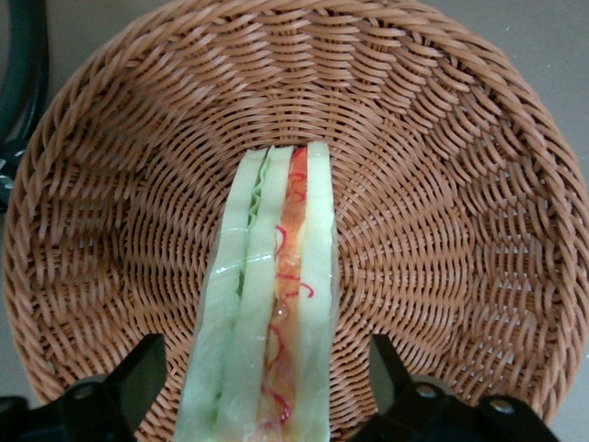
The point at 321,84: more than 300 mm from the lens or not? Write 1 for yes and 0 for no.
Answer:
0
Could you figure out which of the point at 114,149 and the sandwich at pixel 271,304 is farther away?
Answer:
The point at 114,149
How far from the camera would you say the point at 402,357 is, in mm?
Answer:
About 220 mm
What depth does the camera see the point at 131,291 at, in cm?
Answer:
About 22.4 cm
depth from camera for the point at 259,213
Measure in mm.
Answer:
About 161 mm
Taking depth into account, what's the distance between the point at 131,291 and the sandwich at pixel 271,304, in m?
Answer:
About 0.133 m
